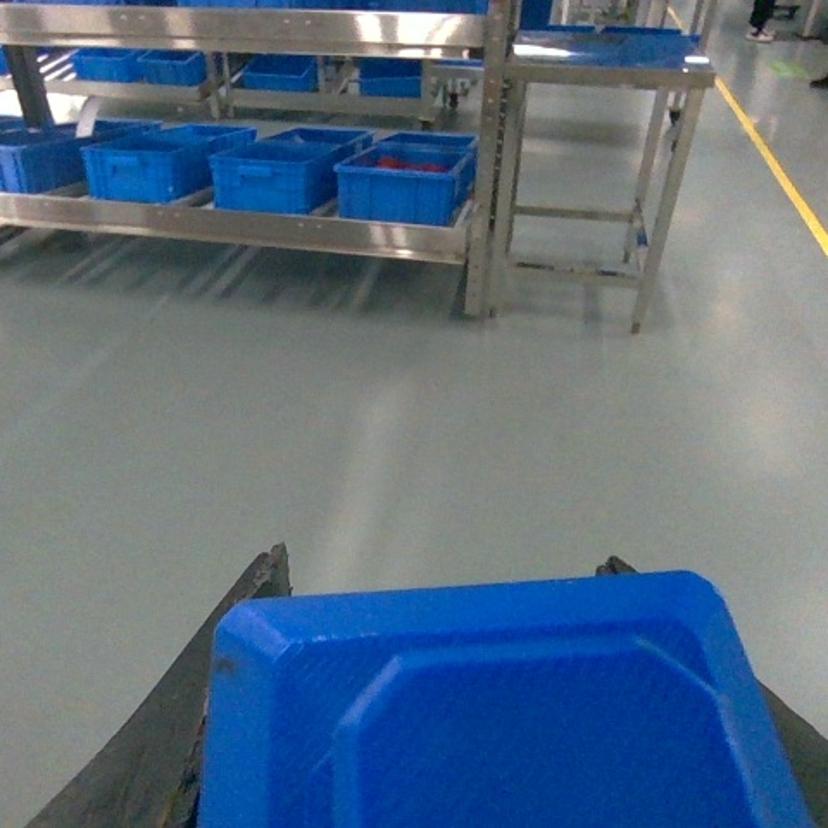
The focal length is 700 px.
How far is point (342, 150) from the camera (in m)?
2.37
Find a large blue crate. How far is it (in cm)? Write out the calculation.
Pixel: (409, 197)
Endpoints: (338, 179), (467, 189)
Size in the image = √((467 - 338)² + (189 - 179)²) = 129 px
Real size ≈ 39.2 cm
Depth = focal length · real size / size in the image = 700 · 39.2 / 129 = 212.7 cm
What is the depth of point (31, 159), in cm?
223.5
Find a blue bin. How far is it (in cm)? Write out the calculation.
Pixel: (590, 702)
Endpoints: (211, 700), (763, 700)
Size in the image = 763 - 211 = 552 px
Real size ≈ 4.9 cm
Depth = focal length · real size / size in the image = 700 · 4.9 / 552 = 6.2 cm
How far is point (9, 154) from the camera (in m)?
2.19
